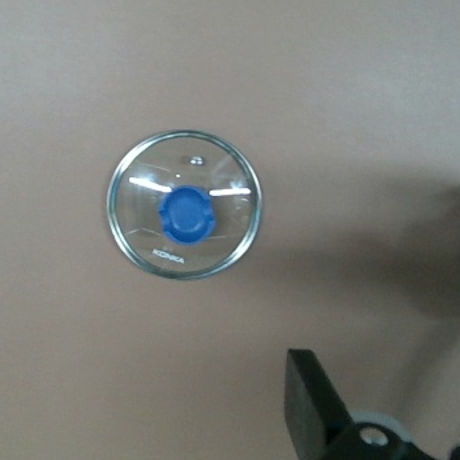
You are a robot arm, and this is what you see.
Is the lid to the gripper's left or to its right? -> right
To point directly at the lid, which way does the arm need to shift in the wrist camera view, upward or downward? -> up
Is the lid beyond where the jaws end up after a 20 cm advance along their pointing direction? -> yes
